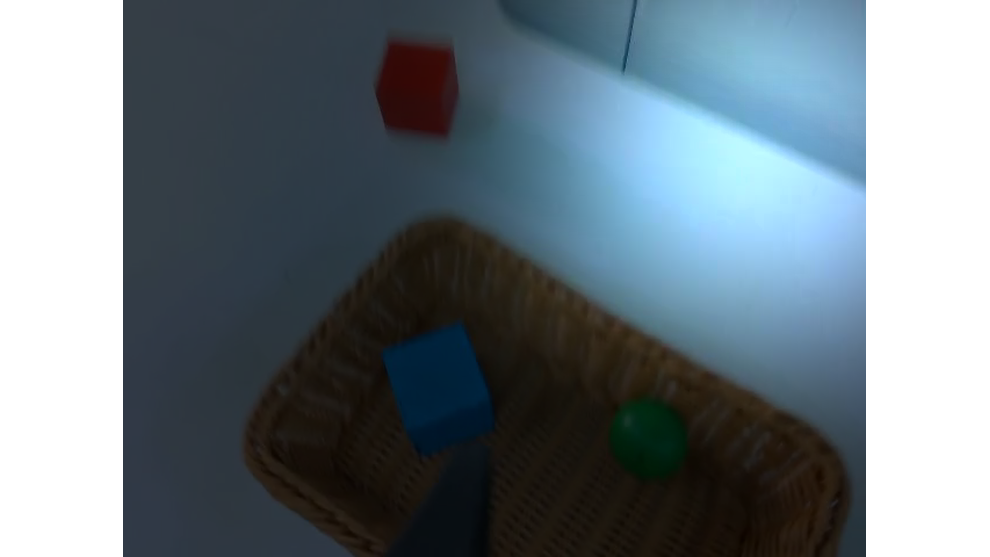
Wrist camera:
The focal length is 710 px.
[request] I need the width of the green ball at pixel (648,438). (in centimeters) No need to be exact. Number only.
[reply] 4
